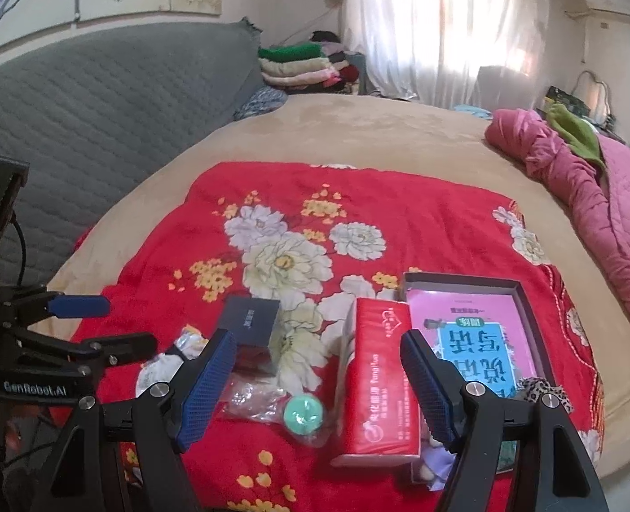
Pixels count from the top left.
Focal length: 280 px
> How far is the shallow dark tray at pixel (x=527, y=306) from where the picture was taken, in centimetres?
Roughly 35.0cm from the viewpoint.
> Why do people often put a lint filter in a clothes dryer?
It catches loose fibres so they don't build up and block the airflow or cause a fire.
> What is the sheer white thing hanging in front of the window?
A curtain
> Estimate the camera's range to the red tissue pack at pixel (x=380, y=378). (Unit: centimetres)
Roughly 23.7cm.
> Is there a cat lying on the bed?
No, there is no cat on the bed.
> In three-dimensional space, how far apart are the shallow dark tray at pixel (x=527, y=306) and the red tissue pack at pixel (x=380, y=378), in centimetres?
It comes to 30.9cm.
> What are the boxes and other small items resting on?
They are resting on a red floral cloth spread over a bed.
